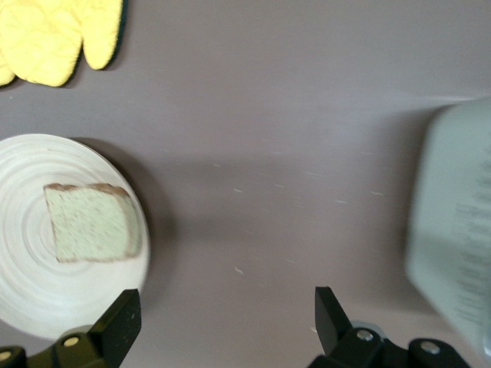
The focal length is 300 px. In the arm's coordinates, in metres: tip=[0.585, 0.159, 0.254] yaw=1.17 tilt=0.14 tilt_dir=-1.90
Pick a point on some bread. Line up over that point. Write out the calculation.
Bread: at (94, 220)
Where the gripper would land: (263, 205)
Error right in the image ≈ -0.230 m
Error up in the image ≈ -0.017 m
Image right, in the arm's axes = (cos(yaw), sin(yaw)) = (cos(1.17), sin(1.17)) = (0.390, 0.921)
Image up, in the arm's axes = (-sin(yaw), cos(yaw)) = (-0.921, 0.390)
Move = error right × image right + error up × image up = -0.230 × (0.390, 0.921) + (-0.017) × (-0.921, 0.390) = (-0.074, -0.218) m
Target = tip + move = (0.585, 0.159) + (-0.074, -0.218) = (0.511, -0.059) m
Length of the move = √((-0.074)² + (-0.218)²) = 0.230 m
Already lined up (within 0.02 m)? 0.230 ≥ 0.02, so no
